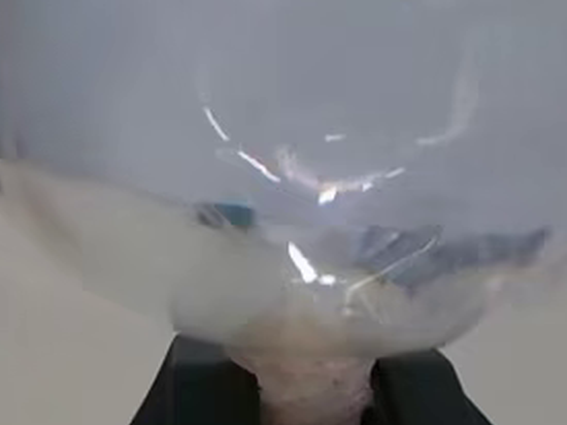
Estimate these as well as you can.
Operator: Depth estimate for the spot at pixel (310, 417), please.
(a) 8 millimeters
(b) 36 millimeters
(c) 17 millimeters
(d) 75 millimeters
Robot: (d)
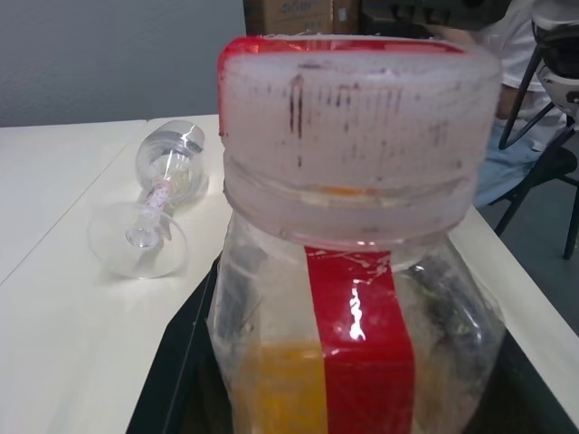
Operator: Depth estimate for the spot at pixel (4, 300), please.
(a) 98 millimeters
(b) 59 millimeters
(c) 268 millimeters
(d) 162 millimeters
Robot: (c)
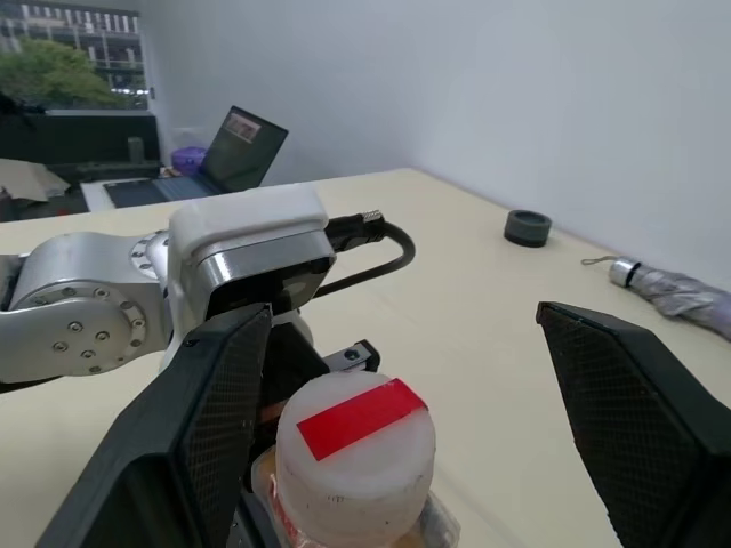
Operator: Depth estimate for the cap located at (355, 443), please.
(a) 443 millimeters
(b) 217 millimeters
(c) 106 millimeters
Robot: (c)
